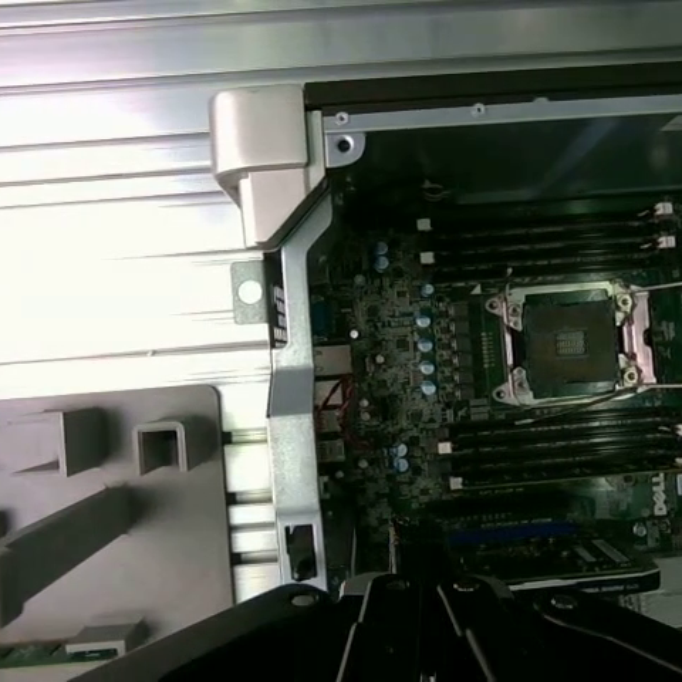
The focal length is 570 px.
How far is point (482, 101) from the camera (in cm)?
20.4
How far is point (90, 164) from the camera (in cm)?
36.8
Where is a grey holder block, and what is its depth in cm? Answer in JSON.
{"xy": [70, 436], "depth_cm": 32.8}
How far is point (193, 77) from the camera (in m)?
0.369
